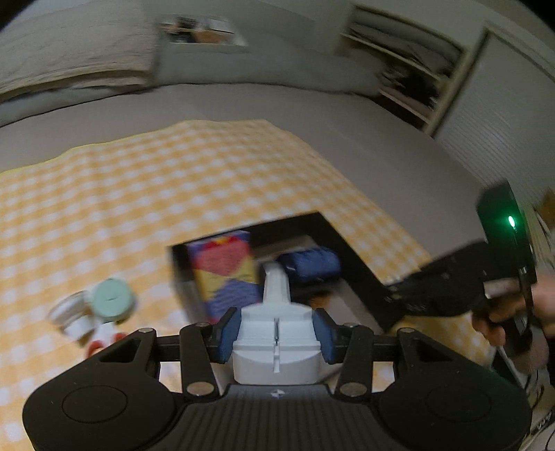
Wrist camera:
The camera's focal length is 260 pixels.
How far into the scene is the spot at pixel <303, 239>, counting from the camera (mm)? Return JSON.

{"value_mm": 367}

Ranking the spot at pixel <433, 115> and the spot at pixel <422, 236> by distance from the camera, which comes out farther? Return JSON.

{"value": "spot at pixel <433, 115>"}

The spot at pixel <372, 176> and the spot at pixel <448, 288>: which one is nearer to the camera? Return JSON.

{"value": "spot at pixel <448, 288>"}

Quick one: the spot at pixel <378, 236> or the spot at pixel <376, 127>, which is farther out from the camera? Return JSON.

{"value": "spot at pixel <376, 127>"}

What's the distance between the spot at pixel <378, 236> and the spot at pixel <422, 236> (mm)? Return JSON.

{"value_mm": 145}

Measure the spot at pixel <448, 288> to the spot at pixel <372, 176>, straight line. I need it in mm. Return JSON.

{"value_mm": 523}

